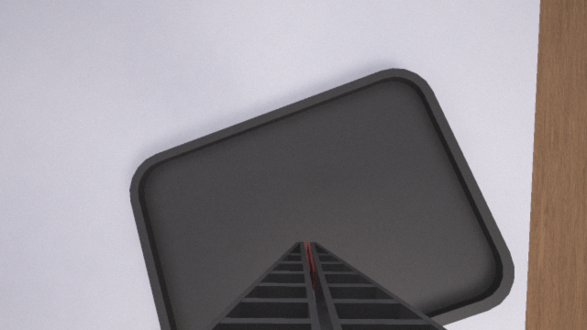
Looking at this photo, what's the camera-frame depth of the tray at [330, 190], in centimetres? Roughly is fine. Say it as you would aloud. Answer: twenty-four centimetres
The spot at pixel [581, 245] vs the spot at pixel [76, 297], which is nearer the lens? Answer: the spot at pixel [76, 297]
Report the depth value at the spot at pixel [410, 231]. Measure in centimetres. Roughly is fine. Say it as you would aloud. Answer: twenty-three centimetres
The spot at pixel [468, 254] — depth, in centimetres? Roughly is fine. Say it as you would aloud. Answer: twenty-two centimetres
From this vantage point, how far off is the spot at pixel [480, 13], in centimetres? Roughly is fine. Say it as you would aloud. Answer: twenty-six centimetres
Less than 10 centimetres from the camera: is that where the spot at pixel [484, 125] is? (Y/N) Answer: N
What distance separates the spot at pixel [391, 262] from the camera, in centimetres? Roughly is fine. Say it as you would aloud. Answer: twenty-three centimetres
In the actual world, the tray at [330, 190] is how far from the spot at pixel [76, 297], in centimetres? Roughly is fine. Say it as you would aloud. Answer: twenty-four centimetres
